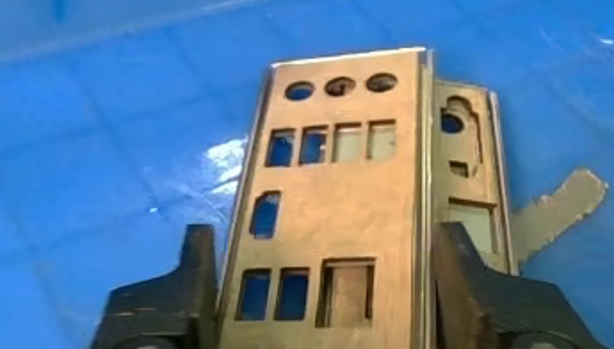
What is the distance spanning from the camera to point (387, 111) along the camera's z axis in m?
0.204

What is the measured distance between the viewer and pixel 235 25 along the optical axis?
244mm

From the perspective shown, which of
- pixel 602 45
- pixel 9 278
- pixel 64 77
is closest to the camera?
pixel 9 278

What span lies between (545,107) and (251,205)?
0.335ft

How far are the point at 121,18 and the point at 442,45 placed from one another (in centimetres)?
10.0

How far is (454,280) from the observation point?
149 millimetres

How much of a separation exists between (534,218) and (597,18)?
0.337ft

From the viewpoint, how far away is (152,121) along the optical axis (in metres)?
0.210

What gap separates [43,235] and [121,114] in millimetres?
45

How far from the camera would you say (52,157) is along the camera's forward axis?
196 millimetres

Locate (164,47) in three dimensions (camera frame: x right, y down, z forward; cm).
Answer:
(-4.3, -3.8, 23.2)

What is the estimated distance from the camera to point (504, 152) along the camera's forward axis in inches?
8.74

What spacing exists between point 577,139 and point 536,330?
4.69 inches

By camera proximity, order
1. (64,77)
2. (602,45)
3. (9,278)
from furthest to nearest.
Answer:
1. (602,45)
2. (64,77)
3. (9,278)

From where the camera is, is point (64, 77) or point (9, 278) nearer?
point (9, 278)

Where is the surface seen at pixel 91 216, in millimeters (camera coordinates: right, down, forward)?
(-52, 10, 185)

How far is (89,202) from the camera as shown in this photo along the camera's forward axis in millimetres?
188

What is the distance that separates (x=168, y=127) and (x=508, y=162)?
0.310 ft

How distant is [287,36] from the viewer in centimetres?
24.5

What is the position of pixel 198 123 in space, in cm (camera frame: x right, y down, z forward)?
(-3.0, -1.4, 21.2)

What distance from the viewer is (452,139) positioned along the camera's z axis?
0.695 feet
